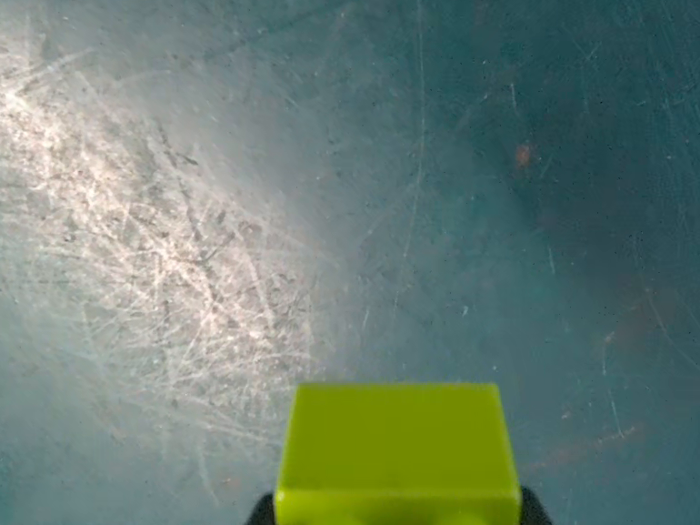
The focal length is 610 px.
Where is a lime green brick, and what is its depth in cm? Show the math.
Position in the image: (398, 498)
Endpoints: (275, 494), (520, 494)
Size in pixels = 520 - 275 = 245 px
Physical size: about 3.2 cm
Depth = focal length * physical size / size in pixels = 610 * 3.2 / 245 = 8.0 cm
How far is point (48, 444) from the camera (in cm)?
20.2
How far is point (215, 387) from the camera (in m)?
0.201
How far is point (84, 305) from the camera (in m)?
0.191
